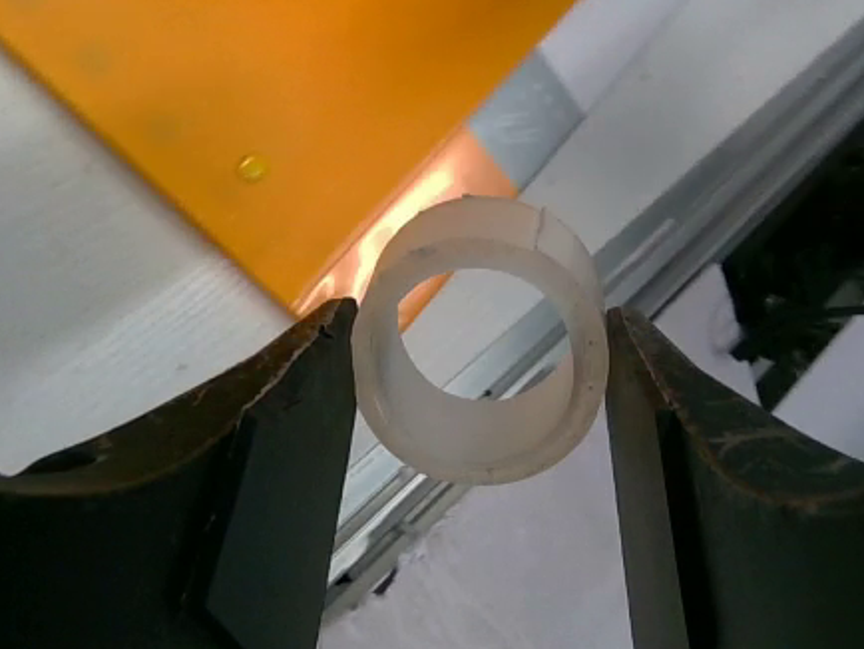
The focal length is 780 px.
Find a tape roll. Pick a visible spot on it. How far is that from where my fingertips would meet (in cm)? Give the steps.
Where the fingertips would meet: pixel (482, 322), depth ≈ 14.9 cm
Tape roll: pixel (460, 440), depth ≈ 15.4 cm
Ahead = object depth - fingertip depth = 15.4 - 14.9 = 0.5 cm
Right of the fingertips ≈ -0.4 cm
Down from the fingertips ≈ 2.4 cm
Total distance = √(ahead² + right² + down²) = √(0.5² + (-0.4)² + 2.4²) = 2.5 cm
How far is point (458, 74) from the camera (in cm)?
26.9
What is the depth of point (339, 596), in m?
0.106
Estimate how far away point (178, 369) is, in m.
0.238
